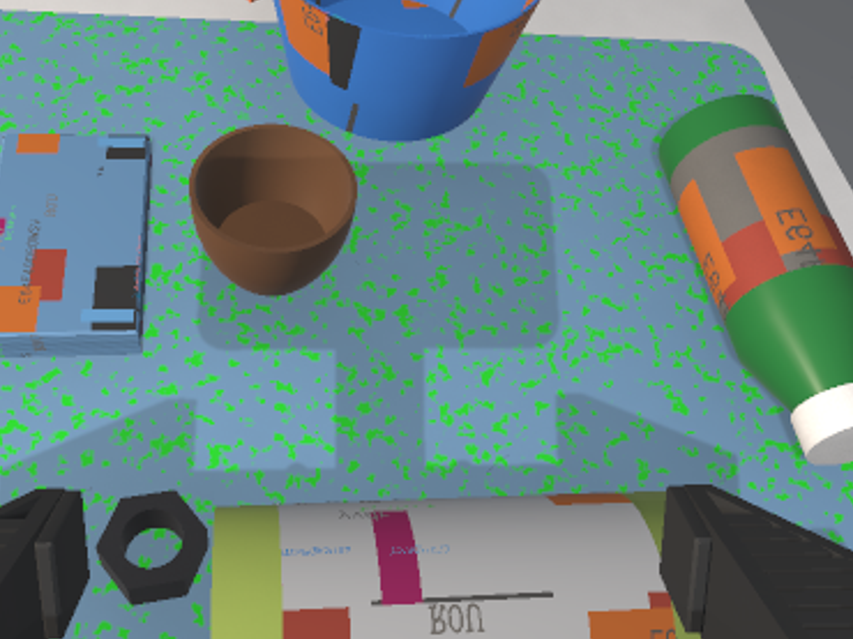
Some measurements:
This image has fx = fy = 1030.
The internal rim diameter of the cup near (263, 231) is 1.9 in.
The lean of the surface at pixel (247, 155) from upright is 7°.
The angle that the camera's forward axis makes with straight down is 34°.
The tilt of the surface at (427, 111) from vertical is 12°.
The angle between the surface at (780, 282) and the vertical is 52°.
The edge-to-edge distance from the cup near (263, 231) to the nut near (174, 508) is 2.8 in.
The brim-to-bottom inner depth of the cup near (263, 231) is 1.2 in.
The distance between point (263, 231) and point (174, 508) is 4.1 in.
